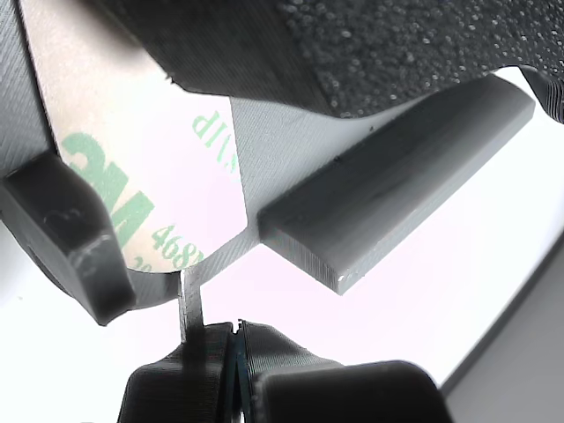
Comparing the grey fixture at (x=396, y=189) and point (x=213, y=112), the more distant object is the grey fixture at (x=396, y=189).
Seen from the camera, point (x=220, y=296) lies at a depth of 21.8 centimeters.
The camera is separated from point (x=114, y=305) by 6.9 centimeters.
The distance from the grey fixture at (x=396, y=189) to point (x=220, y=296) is 10.9 centimeters.
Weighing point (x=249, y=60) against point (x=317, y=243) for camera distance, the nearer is point (x=249, y=60).
